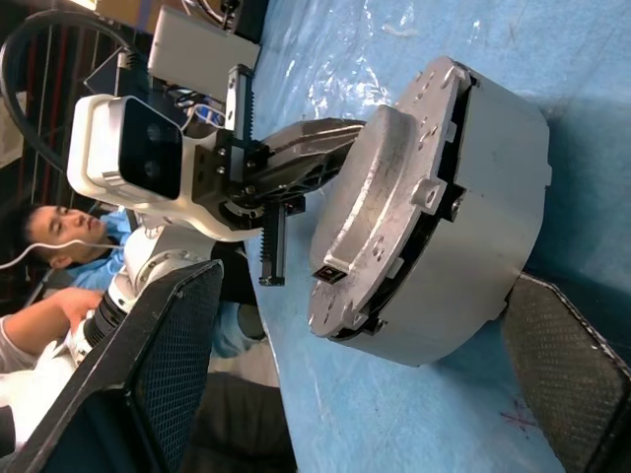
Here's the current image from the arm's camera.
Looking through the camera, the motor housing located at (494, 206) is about 82 mm away.
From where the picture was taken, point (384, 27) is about 226 mm away.
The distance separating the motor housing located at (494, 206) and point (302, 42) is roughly 360 mm.
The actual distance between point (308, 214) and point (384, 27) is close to 121 mm.
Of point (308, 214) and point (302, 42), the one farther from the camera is point (302, 42).
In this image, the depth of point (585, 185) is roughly 96 mm.
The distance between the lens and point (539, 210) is 83 mm.
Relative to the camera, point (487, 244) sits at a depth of 84 mm.
